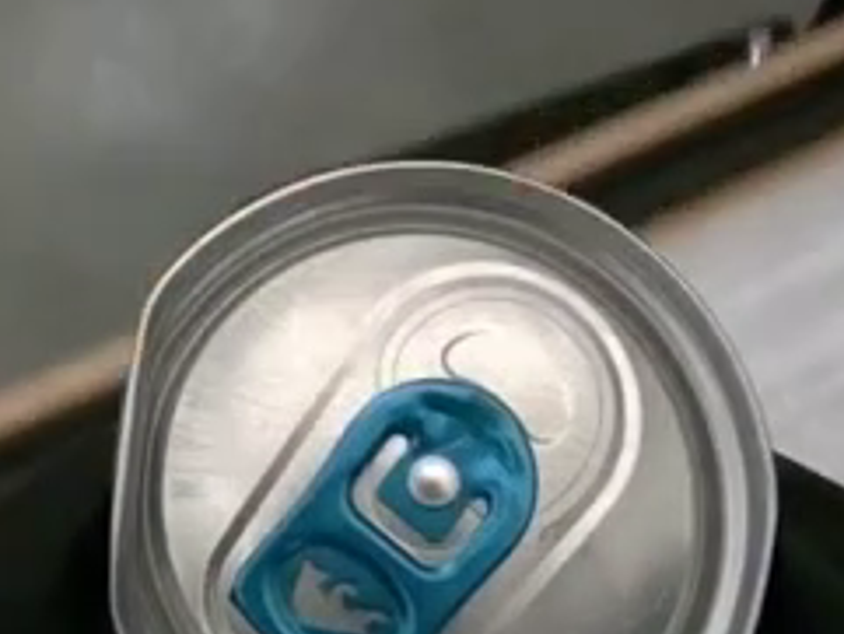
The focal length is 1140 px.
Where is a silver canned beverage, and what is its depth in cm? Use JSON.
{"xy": [443, 509], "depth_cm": 8.6}
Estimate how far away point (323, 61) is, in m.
1.42
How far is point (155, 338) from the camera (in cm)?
9.2
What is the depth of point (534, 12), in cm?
145.9
